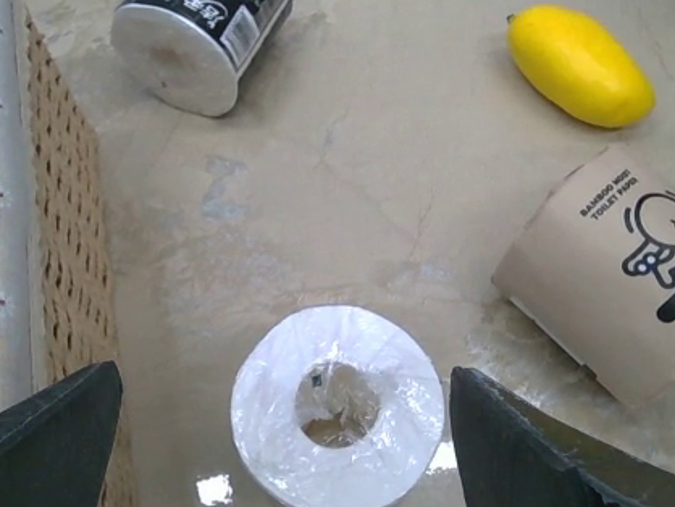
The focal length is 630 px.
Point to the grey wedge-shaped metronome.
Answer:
This image doesn't seem to have a grey wedge-shaped metronome in it.
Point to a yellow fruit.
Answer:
column 578, row 62
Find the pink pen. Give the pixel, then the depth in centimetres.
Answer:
I can't find the pink pen in this picture.
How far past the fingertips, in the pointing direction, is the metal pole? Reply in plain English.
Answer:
I don't see the metal pole anywhere in the frame.
